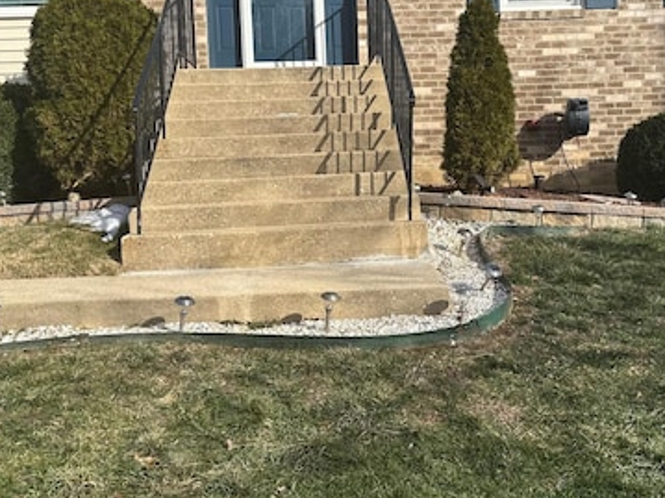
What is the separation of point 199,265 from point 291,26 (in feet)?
15.8

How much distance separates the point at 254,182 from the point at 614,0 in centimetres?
559

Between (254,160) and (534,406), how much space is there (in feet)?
11.8

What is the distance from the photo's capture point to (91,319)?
468 cm

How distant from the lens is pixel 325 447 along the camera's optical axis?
123 inches

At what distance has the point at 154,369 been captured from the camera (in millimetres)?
3832

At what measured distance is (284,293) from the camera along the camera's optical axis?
467cm

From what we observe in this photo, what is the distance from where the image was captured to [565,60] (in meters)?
9.41

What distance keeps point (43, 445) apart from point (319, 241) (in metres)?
2.79

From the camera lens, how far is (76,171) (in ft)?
24.8

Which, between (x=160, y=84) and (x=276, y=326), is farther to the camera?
(x=160, y=84)

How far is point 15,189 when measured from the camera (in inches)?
312

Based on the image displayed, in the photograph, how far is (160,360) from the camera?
155 inches

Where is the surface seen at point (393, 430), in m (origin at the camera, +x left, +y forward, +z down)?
(-0.24, 3.23, 0.70)

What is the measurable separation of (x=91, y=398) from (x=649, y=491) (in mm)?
2219

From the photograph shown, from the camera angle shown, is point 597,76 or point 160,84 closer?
point 160,84

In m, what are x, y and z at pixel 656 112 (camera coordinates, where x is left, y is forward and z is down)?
(-3.84, 9.47, -1.63)

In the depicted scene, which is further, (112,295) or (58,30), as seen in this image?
(58,30)

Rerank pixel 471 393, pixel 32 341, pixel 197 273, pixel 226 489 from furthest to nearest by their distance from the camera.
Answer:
pixel 197 273, pixel 32 341, pixel 471 393, pixel 226 489

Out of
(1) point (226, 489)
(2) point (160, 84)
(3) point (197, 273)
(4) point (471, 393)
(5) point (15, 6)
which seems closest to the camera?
(1) point (226, 489)

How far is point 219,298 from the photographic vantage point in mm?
4672

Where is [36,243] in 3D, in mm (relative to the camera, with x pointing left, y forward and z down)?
(2193, 6141, -49)

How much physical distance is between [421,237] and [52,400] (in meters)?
2.91
